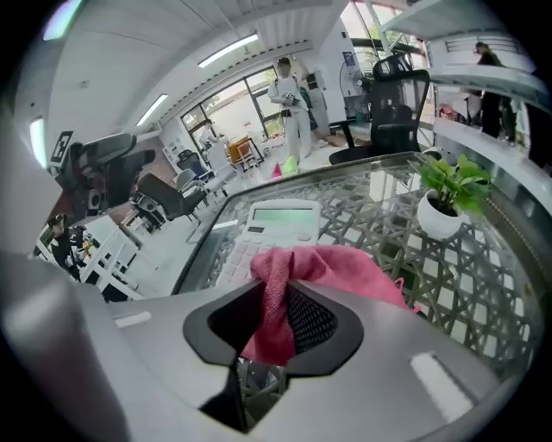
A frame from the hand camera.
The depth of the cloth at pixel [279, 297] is 9 cm.
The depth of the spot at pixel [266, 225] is 19 cm.
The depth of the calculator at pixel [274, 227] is 19 cm.
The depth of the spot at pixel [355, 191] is 24 cm.
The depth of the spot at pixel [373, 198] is 21 cm.
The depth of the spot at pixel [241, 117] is 337 cm.
